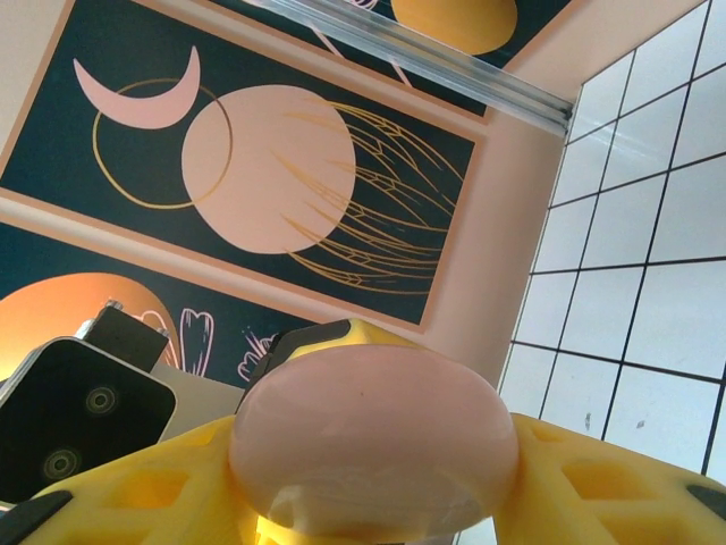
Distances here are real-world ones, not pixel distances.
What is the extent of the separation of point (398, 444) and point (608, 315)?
47.3cm

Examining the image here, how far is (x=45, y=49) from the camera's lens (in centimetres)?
60.6

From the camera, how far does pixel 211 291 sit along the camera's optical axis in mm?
636

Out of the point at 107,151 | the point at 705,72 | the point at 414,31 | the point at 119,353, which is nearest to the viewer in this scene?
the point at 119,353

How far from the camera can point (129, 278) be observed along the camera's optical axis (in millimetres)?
615

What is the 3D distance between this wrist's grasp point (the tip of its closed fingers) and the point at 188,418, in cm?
7.9

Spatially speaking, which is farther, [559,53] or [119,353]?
[559,53]

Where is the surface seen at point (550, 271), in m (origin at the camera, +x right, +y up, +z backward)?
(0.250, 0.007, -0.594)

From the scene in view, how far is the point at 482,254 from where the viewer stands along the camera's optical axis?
2.340 ft

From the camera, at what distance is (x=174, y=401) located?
0.138 meters

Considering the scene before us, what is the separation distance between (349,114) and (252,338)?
368 mm

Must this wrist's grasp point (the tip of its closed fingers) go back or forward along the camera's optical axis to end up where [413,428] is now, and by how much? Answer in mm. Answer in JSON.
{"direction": "back", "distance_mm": 25}

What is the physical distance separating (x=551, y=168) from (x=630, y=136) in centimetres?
22.0

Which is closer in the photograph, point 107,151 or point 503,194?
point 107,151

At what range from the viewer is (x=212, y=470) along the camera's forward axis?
0.228ft

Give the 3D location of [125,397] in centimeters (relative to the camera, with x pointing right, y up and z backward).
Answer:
(-6.9, -3.5, -12.9)

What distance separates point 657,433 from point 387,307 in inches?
15.19

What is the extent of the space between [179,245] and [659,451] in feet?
1.959

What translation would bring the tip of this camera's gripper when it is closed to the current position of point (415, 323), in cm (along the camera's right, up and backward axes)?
(8.0, -3.6, -59.8)

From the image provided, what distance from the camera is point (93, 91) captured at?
614 mm

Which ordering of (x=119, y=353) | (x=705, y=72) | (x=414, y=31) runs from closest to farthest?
(x=119, y=353), (x=705, y=72), (x=414, y=31)

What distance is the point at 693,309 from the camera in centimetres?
37.5

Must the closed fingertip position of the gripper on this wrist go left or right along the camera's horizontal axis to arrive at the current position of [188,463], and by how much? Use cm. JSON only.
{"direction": "left", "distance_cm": 3.0}

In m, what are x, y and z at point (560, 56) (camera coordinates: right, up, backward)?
(0.281, 0.312, -0.628)

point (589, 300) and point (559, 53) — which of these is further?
point (559, 53)

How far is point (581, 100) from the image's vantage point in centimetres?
65.7

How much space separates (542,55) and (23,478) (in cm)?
73.1
